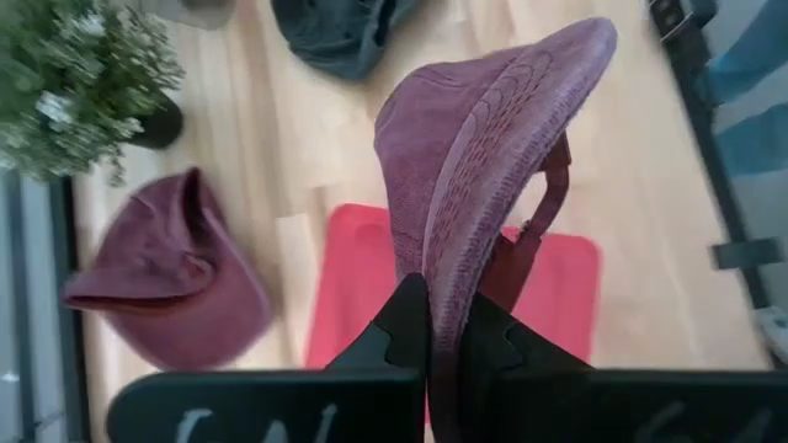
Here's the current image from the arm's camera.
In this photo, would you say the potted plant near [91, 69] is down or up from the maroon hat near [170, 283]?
Up.
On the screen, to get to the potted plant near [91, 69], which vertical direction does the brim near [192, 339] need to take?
Up.
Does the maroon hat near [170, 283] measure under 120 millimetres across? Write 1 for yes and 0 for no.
0
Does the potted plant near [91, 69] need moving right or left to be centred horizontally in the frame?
Right.
